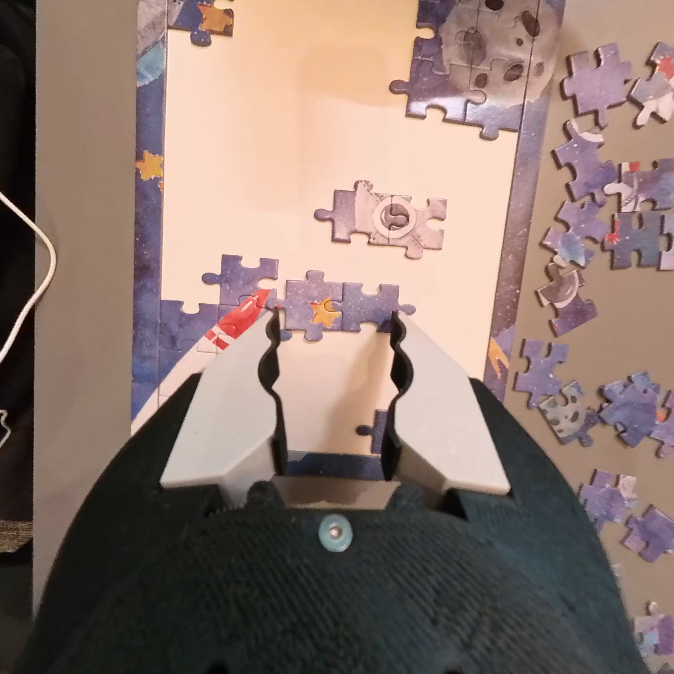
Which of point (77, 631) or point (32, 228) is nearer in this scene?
point (77, 631)

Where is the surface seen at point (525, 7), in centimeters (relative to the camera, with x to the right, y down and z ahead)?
(9.9, -17.3, 14.9)

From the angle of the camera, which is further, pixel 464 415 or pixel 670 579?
pixel 670 579

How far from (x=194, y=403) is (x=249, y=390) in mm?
15

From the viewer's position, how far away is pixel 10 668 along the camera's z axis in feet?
0.749

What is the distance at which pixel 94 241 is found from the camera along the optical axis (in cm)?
15.1

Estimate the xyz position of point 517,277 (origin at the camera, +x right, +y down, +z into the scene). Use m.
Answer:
(0.105, -0.035, 0.164)

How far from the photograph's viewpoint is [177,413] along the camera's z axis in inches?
3.04

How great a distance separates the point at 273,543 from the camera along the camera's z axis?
1.91 inches

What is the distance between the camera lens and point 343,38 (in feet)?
0.481

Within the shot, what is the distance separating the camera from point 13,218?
0.154 m

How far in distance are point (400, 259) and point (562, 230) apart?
0.314ft

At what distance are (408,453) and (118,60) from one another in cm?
22.3

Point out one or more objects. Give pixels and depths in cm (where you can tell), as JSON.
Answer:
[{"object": "cream puzzle tray", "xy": [517, 204], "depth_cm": 15.9}, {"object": "white cable", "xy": [52, 259]}]

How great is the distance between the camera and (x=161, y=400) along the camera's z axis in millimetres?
162

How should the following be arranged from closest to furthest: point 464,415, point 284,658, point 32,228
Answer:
point 284,658, point 464,415, point 32,228

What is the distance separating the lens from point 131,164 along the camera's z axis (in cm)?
14.8

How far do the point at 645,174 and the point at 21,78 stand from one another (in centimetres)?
36.6
